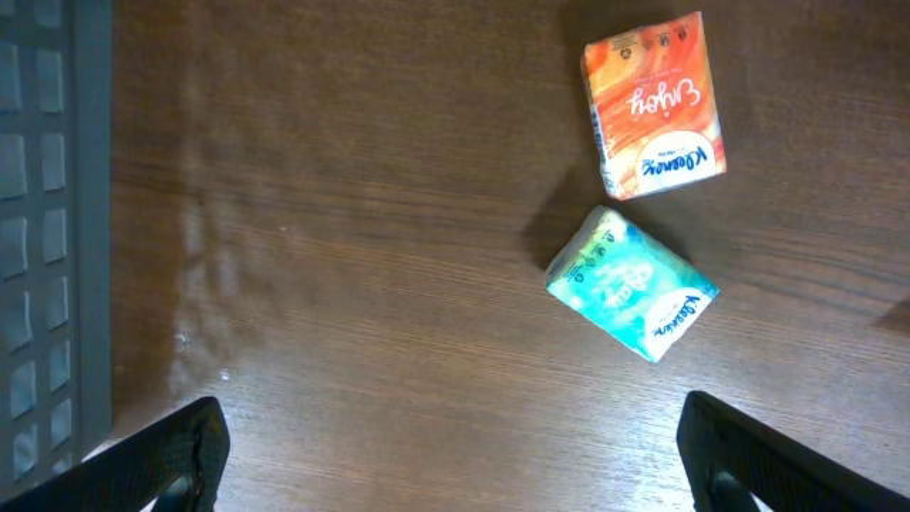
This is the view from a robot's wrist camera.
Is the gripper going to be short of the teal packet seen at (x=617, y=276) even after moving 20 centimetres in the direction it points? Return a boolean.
False
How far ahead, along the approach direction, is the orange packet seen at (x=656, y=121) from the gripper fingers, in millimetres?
~151 millimetres.
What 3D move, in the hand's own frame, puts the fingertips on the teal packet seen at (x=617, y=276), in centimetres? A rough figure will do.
Right: 8 centimetres, then down: 4 centimetres, then forward: 14 centimetres.
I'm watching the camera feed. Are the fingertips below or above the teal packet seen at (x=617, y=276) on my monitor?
Below.
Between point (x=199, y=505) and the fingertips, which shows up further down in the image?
Point (x=199, y=505).
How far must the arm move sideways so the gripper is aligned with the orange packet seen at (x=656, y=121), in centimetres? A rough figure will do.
Right: 9 centimetres.
